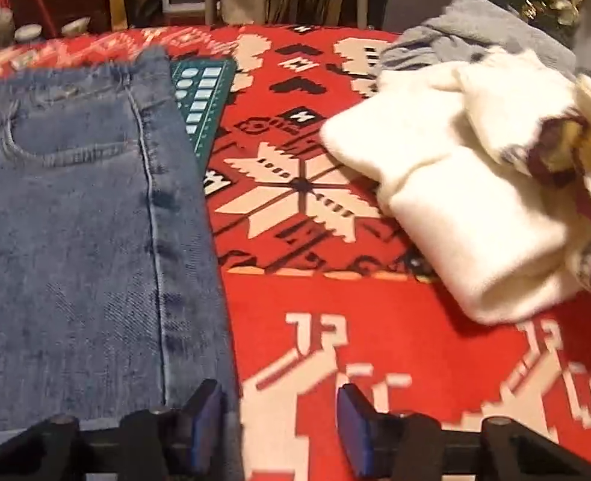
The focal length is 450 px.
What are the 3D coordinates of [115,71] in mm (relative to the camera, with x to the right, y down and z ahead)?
(-141, -138, 320)

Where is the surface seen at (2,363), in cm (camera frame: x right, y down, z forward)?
(-13.0, 5.2, 16.2)

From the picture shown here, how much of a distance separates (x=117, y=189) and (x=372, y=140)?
0.482 feet

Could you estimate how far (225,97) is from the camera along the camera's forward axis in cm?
32.0

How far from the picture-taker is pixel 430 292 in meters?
0.21

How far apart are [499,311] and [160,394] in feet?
0.50

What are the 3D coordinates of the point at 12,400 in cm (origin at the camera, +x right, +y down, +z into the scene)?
(-11.9, 6.5, 15.2)

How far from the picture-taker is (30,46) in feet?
1.39

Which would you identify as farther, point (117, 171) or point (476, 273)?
point (117, 171)

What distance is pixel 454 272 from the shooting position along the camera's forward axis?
0.19m

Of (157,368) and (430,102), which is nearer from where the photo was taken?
(157,368)

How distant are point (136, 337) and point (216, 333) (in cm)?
3.4

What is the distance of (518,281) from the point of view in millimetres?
195

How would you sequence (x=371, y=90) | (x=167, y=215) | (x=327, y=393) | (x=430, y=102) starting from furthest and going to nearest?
(x=371, y=90) → (x=430, y=102) → (x=167, y=215) → (x=327, y=393)

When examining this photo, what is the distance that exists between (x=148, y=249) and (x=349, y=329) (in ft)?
0.33

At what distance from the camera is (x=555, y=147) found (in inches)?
6.81

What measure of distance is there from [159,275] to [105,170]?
93mm

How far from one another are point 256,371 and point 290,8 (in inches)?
62.15

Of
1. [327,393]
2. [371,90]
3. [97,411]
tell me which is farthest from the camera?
[371,90]

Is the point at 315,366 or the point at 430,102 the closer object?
the point at 315,366

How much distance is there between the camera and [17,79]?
13.27 inches

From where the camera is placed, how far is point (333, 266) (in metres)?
0.22

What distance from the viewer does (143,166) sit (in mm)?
248
